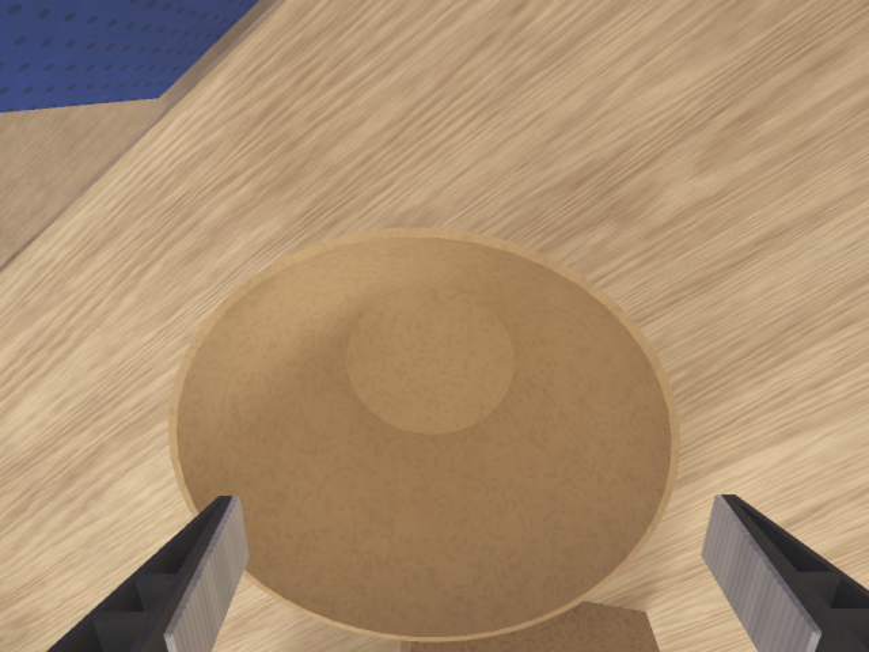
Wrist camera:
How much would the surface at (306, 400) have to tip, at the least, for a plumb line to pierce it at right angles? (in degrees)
55 degrees
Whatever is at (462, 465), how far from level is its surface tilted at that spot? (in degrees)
54 degrees
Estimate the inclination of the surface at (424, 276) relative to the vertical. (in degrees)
37 degrees
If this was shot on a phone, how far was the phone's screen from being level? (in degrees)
25 degrees
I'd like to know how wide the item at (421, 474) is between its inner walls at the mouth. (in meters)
0.129 m
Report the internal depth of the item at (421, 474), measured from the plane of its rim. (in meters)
0.059 m
